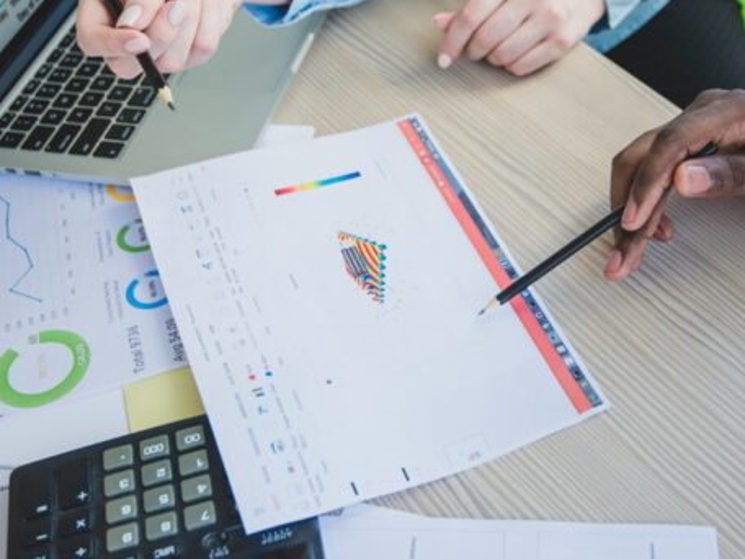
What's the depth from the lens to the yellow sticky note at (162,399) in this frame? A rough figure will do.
702 mm.
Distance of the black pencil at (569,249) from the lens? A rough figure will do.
740 mm.
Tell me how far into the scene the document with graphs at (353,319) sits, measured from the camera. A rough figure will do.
726 mm.
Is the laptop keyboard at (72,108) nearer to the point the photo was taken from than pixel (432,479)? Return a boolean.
False
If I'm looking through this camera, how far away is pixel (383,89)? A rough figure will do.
888 mm.
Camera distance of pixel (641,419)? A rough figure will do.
685 mm.
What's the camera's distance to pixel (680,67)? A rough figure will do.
1163 mm.
